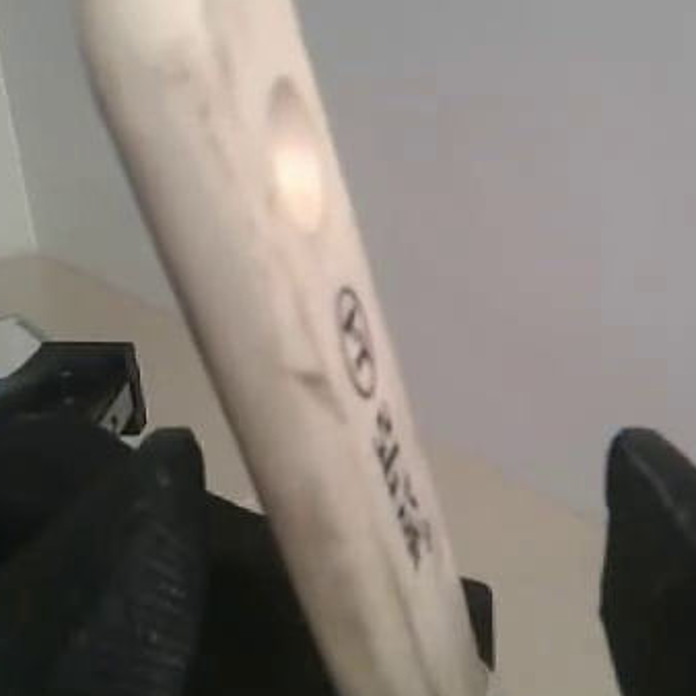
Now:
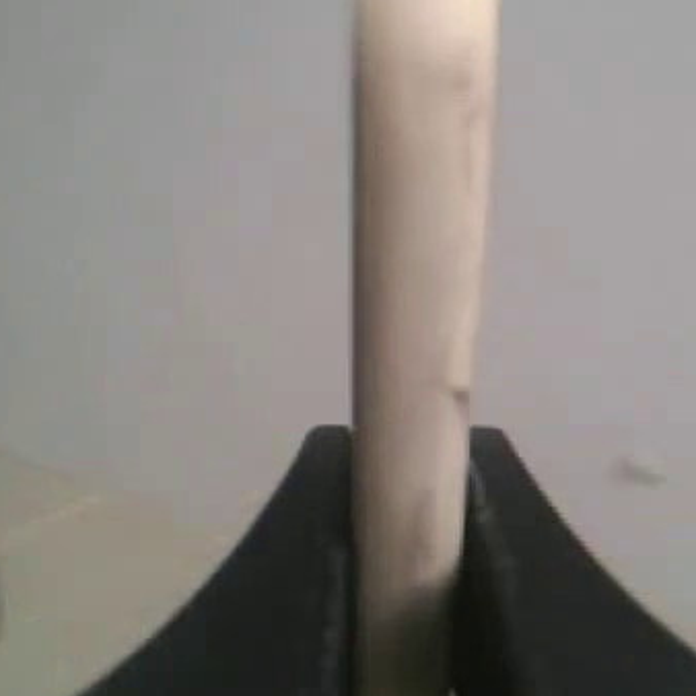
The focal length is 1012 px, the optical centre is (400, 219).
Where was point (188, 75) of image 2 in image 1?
[562, 37]
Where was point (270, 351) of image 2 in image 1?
[621, 321]
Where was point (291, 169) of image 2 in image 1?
[663, 138]
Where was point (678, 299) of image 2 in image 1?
out of view
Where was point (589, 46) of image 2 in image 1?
out of view
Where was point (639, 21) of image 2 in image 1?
out of view
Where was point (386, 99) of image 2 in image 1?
moved
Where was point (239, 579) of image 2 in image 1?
on the gripper
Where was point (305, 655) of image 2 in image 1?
on the gripper
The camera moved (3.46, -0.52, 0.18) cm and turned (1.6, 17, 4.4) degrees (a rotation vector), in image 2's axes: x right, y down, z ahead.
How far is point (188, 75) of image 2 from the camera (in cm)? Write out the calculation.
Same point in image 1: (562, 37)
Lens distortion: small
Without the rotation = (562, 37) rotated by (-1.6, -17, -4.4) degrees = (246, 66)
Disparity in x = 246 - 188 = 58 px
Pixels from centre = 246 - 400 = -154 px
Depth = (focal length * move right - pixels from centre * move ahead) / disparity = (1012 * 3.46 - (-154) * 0.18) / 58 = (3501.52 - (-27.72)) / 58 = 3529.24 / 58 = 60.8 cm
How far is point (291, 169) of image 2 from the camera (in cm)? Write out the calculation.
Same point in image 1: (663, 138)
Lens distortion: small
Without the rotation = (663, 138) rotated by (-1.6, -17, -4.4) degrees = (351, 161)
Disparity in x = 351 - 291 = 60 px
Pixels from centre = 351 - 400 = -49 px
Depth = (focal length * move right - pixels from centre * move ahead) / disparity = (1012 * 3.46 - (-49) * 0.18) / 60 = (3501.52 - (-8.82)) / 60 = 3510.34 / 60 = 58.5 cm
